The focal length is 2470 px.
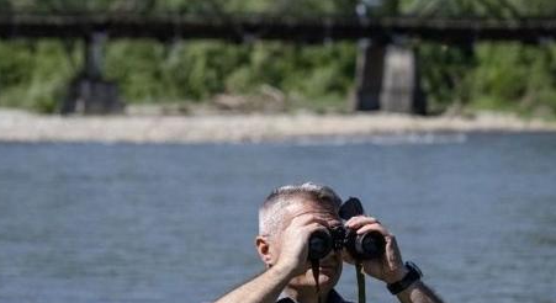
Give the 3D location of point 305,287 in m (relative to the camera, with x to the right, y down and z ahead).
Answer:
(0.09, 0.43, 7.75)

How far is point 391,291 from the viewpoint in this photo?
7665 mm

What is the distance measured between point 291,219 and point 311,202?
0.09m

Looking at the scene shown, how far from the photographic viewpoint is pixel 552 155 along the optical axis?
248ft

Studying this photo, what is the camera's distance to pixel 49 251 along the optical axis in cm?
3977

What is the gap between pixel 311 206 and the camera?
757 cm

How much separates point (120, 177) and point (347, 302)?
2249 inches

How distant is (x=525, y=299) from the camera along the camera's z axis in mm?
32316

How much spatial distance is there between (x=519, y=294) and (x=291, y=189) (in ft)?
83.5

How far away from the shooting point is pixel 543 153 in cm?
7758

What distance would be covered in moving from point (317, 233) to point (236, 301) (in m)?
0.38

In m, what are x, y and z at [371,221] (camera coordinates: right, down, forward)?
(0.28, 0.21, 7.37)

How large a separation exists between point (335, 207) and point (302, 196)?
4.3 inches

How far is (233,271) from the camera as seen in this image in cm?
3560

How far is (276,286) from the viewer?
24.4 feet

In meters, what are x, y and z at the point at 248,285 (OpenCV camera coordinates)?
(-0.09, 0.41, 7.55)

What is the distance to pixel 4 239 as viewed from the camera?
42.4 metres
